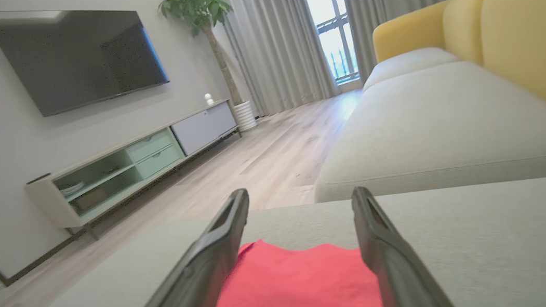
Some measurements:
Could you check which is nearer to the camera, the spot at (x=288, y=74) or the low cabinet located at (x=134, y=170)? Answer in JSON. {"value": "low cabinet located at (x=134, y=170)"}
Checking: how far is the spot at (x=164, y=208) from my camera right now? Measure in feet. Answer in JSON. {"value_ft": 6.1}
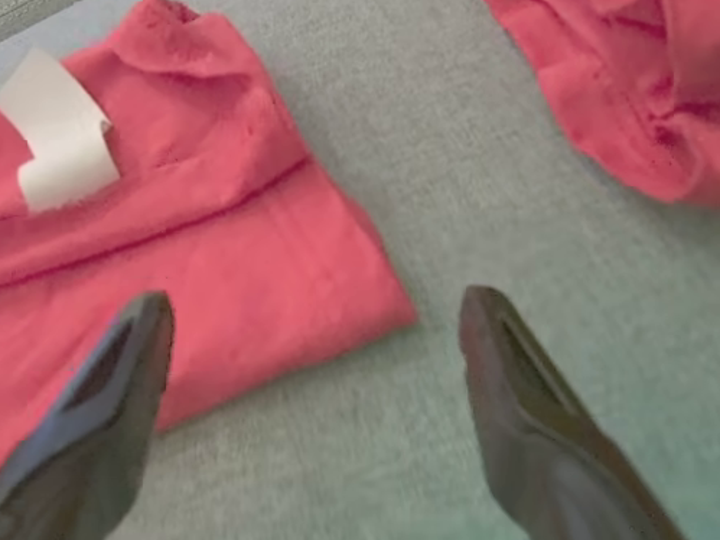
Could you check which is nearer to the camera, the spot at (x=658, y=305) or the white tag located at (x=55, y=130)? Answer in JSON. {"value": "spot at (x=658, y=305)"}
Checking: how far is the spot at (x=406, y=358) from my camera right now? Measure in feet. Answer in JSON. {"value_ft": 0.5}
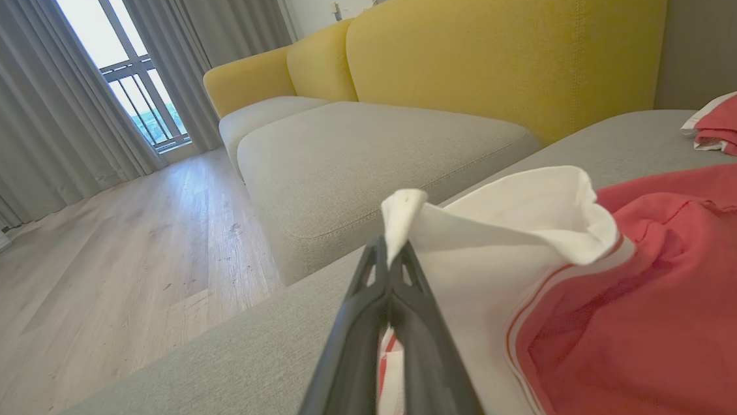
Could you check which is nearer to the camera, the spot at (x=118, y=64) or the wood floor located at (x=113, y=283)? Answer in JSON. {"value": "wood floor located at (x=113, y=283)"}
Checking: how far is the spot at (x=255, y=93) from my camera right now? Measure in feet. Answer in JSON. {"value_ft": 8.0}
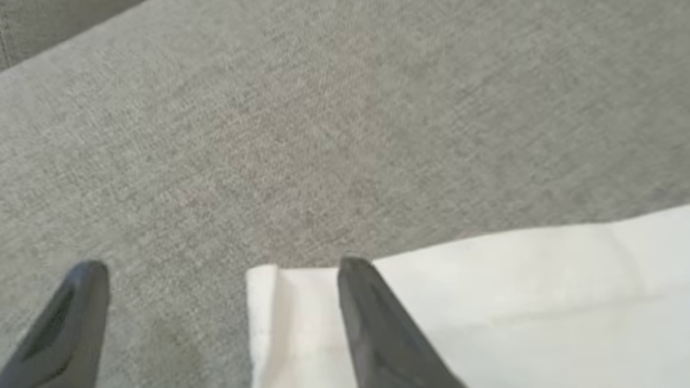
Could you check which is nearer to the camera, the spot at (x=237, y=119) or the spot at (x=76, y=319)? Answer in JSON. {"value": "spot at (x=76, y=319)"}
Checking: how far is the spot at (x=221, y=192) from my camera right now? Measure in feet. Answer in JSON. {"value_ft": 0.4}
